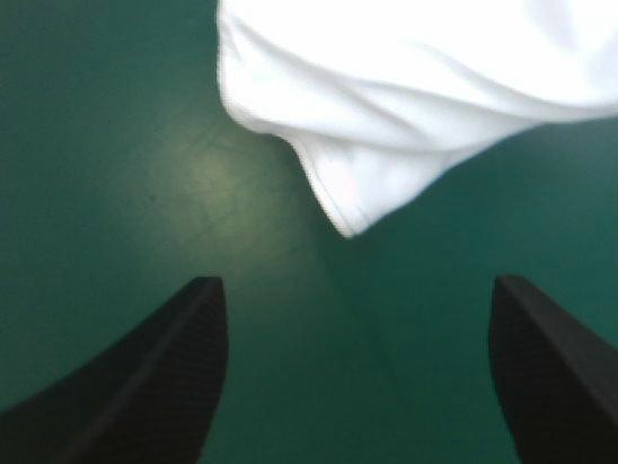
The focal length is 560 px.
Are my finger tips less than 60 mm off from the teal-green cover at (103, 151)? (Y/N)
N

